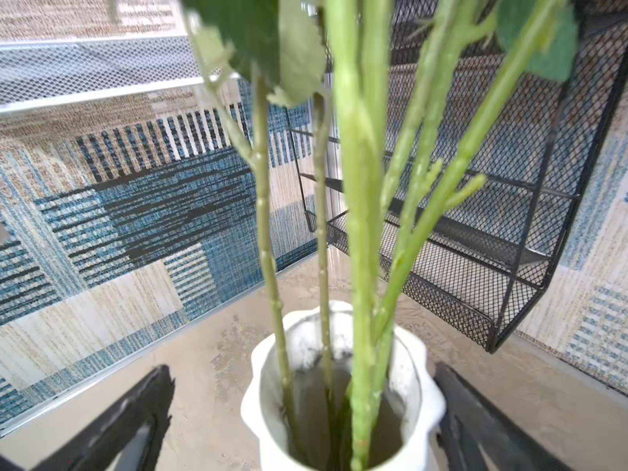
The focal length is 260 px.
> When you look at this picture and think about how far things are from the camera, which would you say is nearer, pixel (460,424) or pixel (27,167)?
Pixel (460,424)
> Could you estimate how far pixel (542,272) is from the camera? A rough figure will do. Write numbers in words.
Thirty-two centimetres
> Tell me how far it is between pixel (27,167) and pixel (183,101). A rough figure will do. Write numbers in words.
Twenty-two centimetres
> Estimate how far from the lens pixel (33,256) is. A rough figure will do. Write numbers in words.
Thirty-five centimetres
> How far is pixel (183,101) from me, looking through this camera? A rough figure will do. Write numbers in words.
Forty centimetres
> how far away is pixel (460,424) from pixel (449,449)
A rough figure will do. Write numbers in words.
One centimetre
